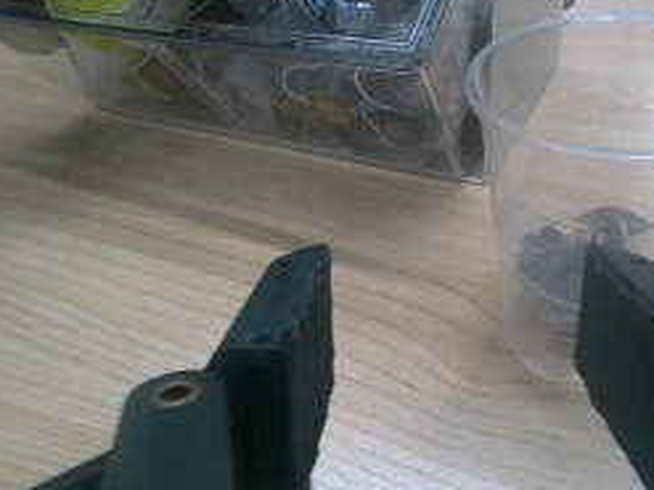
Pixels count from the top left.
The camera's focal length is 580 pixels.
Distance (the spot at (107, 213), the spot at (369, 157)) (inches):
5
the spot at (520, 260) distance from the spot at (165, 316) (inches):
6
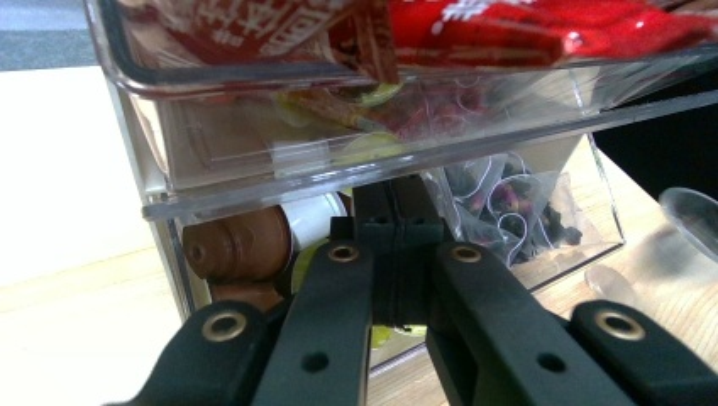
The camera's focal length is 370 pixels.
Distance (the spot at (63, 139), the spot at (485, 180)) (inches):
12
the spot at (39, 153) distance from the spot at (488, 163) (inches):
12
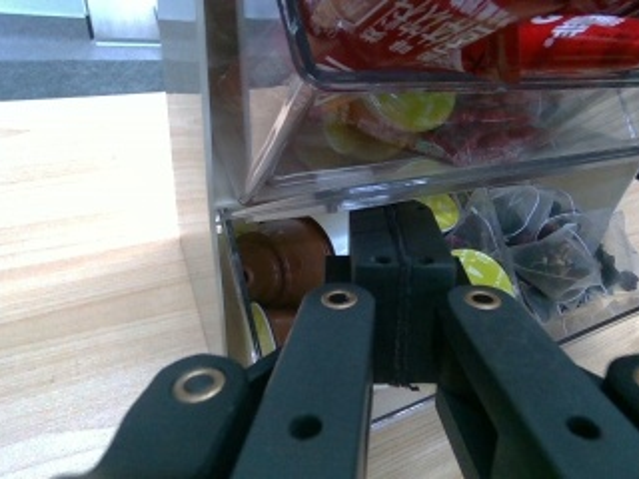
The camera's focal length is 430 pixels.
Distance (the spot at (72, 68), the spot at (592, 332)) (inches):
62
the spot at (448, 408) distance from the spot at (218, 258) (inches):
4
